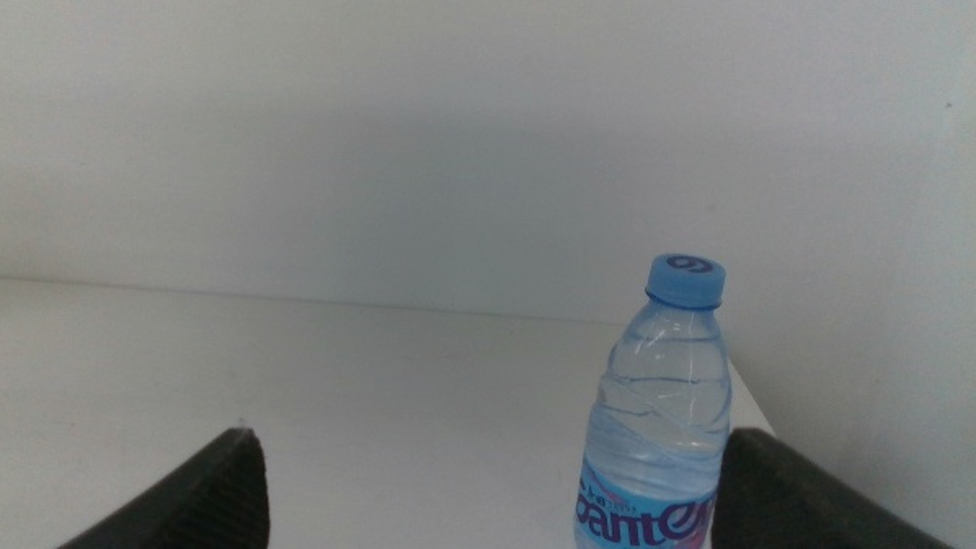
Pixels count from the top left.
How close are the fingertips to the blue cap at (687, 276), distance-wise (meters)? Tell me briefly.
Answer:
The distance from the fingertips to the blue cap at (687, 276) is 0.217 m.
Determine the axial distance between the fingertips and the bottle at (658, 420). (in meters) Tell me briefly.
Answer:
The approach depth from the fingertips to the bottle at (658, 420) is about 0.188 m.
left/right distance from the fingertips to the bottle at (658, 420)
(in meters) Tell me briefly.
Answer:
Relative to the jaws, the side-to-side position of the bottle at (658, 420) is 0.084 m right.
